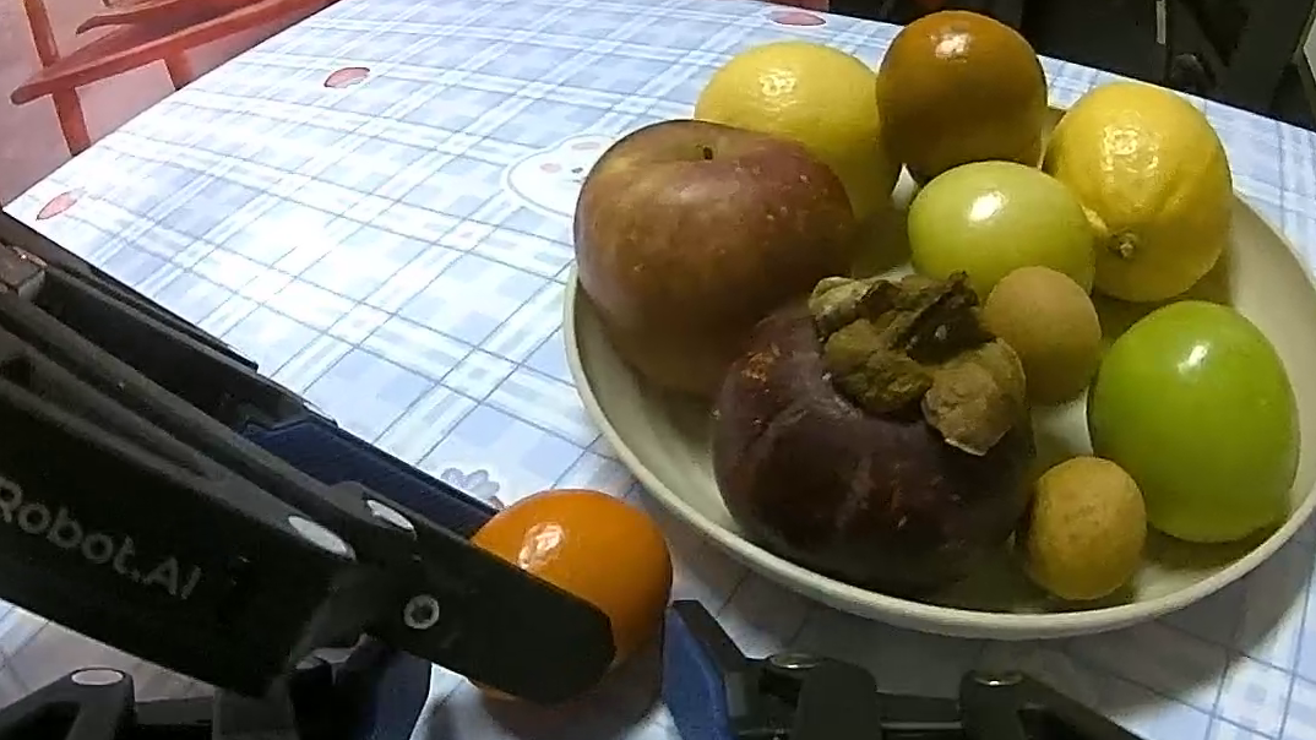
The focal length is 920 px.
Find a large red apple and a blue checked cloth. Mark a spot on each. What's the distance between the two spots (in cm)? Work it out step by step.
Large red apple: pixel (700, 226), depth ≈ 17.2 cm
Blue checked cloth: pixel (352, 203), depth ≈ 32.5 cm
Difference in the image plane ≈ 10.6 cm
Depth difference = 32.5 − 17.2 = 15.3 cm
Total distance = √(difference in the image plane² + depth difference²) = √(10.6² + 15.3²) = 18.6 cm
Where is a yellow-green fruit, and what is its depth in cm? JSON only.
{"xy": [1087, 513], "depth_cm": 13.2}
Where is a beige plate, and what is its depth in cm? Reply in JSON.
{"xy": [1305, 336], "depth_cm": 16.0}
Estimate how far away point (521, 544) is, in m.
0.142
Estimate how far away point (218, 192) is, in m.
0.362
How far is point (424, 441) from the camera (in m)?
0.226
